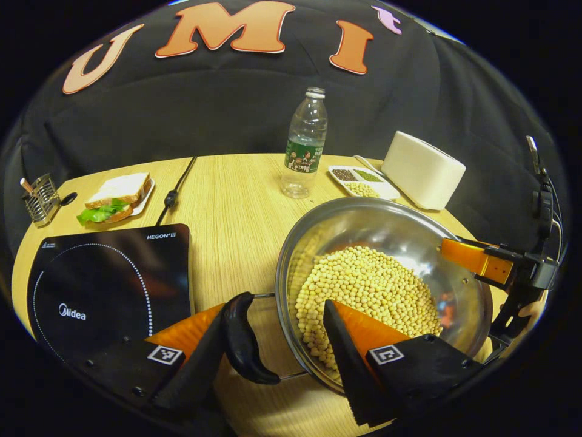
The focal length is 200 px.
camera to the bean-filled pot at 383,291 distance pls 20.4 centimetres
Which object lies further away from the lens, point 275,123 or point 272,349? point 275,123
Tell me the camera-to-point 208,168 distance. 41.2 centimetres
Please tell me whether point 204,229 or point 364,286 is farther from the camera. point 204,229
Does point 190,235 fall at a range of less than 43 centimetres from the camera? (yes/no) yes
